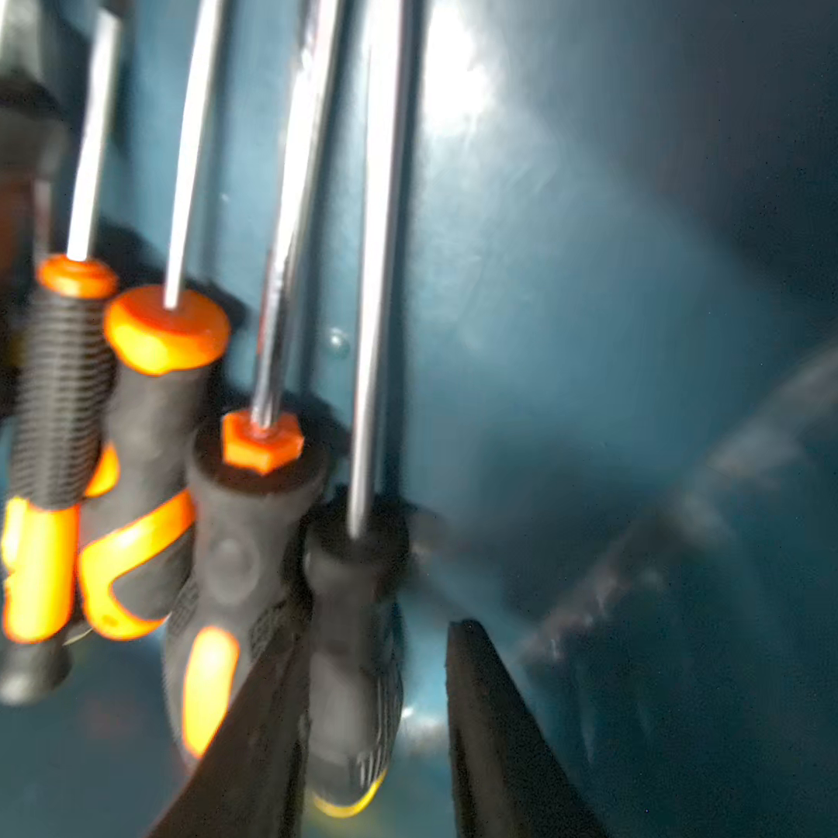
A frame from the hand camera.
EE-frame vertical error the orange-collared neighbour at 239,563 = 1.6 centimeters up
the orange-collared neighbour at 239,563 forward distance from tips along the tool axis = 0.8 centimeters
forward distance from the jaw tips along the tool axis to the black screwdriver at 353,644 = 0.7 centimeters
